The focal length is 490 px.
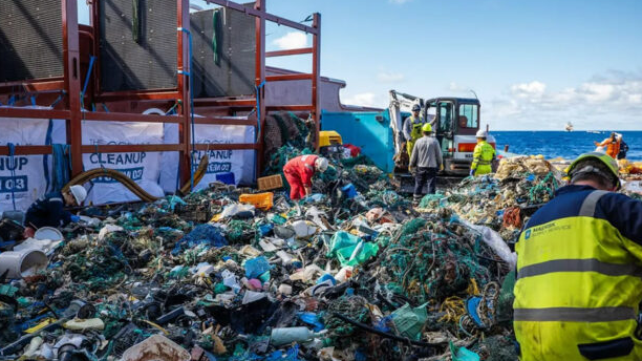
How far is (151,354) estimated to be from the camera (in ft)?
10.3

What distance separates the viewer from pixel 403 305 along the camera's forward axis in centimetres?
449

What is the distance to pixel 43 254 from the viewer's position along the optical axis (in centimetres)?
536

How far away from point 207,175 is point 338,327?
283 inches

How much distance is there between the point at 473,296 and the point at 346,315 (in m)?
1.57

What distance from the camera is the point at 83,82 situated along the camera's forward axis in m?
11.0

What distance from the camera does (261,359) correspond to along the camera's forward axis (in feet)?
11.0

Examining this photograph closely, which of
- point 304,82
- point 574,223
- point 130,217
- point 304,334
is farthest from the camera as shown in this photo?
point 304,82

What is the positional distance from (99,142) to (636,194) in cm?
894

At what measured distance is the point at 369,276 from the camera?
203 inches

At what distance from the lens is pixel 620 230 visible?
6.86 feet

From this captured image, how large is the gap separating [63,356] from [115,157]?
554cm

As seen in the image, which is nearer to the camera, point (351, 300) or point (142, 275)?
point (351, 300)

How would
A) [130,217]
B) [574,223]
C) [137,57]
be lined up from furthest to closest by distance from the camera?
[137,57]
[130,217]
[574,223]

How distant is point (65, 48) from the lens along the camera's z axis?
7564mm

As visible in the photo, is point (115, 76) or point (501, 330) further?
point (115, 76)

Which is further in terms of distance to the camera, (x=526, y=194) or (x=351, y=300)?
(x=526, y=194)

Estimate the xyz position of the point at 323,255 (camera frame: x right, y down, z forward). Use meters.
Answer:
(0.03, 0.92, 6.00)

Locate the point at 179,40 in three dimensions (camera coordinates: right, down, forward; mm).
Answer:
(-2703, -2685, 9321)

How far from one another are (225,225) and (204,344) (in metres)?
3.71

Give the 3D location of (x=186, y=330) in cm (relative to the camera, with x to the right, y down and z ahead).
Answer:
(-108, 120, 391)

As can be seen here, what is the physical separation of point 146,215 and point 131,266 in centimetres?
215

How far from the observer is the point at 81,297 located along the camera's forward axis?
4605mm
